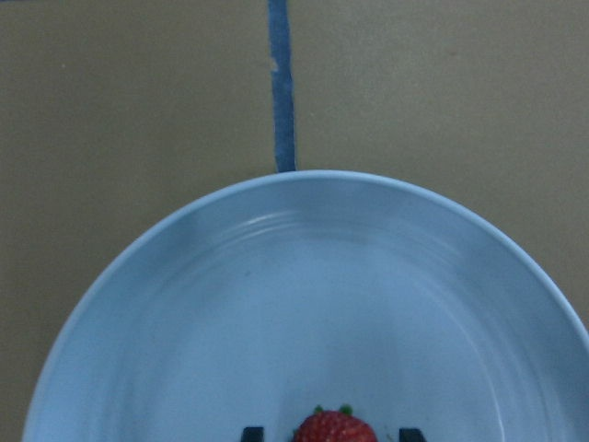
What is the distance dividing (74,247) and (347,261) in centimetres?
11.7

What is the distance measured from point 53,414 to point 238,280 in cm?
8.2

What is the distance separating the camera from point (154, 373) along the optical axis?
0.171 metres

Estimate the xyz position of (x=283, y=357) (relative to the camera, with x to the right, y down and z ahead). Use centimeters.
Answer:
(-0.4, 5.6, 17.3)

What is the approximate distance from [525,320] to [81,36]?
232 millimetres

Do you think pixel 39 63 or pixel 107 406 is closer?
pixel 107 406

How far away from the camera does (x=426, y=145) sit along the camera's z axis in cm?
19.3

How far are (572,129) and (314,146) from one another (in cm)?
12.1

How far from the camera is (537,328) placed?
0.165 metres

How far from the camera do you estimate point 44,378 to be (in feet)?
0.499

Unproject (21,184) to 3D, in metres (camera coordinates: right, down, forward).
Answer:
(-0.120, -0.015, 0.186)

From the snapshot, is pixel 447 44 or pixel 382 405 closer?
pixel 382 405

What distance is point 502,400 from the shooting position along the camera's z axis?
17.2 centimetres

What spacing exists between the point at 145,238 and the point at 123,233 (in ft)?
0.093

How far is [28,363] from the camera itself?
174 mm

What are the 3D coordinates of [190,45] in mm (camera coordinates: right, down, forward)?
(-49, -82, 200)

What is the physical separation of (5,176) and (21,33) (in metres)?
0.070

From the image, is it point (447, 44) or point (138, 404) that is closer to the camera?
point (138, 404)

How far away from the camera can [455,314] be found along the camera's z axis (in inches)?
6.98

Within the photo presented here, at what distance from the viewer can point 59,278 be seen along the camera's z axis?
180 millimetres

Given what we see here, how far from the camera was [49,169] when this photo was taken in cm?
18.8
